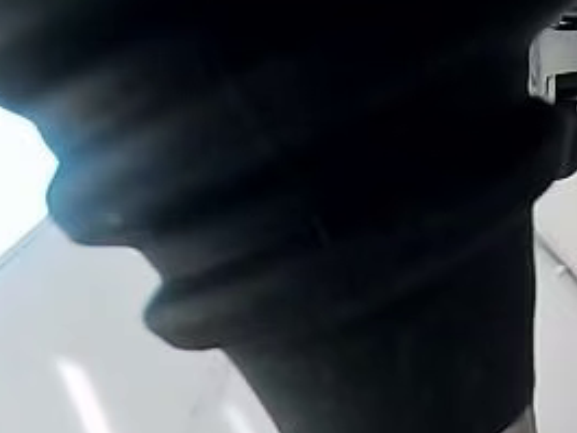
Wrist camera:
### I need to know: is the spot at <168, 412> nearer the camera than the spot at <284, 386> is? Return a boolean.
false

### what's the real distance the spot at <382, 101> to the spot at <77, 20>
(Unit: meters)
0.02

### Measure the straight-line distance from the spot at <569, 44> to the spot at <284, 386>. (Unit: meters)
0.12

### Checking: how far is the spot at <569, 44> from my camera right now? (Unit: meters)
0.14

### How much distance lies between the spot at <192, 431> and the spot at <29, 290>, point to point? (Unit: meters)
0.28

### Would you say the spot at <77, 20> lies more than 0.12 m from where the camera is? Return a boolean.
false

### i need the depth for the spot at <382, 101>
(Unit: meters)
0.05

